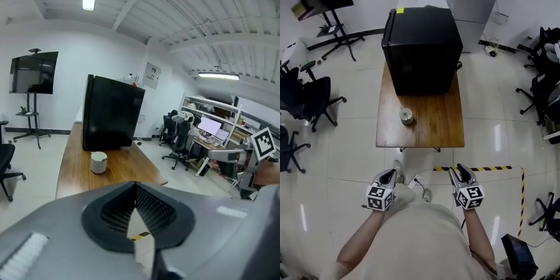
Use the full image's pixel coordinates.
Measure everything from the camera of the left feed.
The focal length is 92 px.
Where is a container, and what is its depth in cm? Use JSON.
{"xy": [99, 162], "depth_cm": 42.6}
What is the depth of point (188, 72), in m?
2.659
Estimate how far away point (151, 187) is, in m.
0.091
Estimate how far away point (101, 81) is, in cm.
46.6
